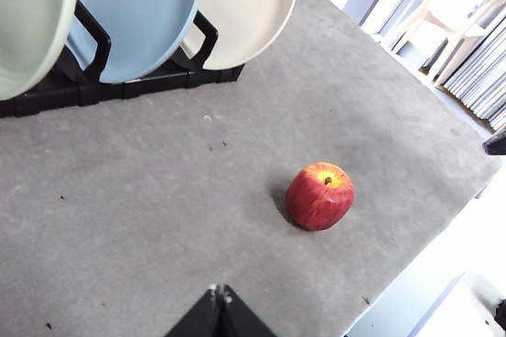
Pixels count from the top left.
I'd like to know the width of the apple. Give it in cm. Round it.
To fit around the apple, the fingers should spread 7 centimetres.
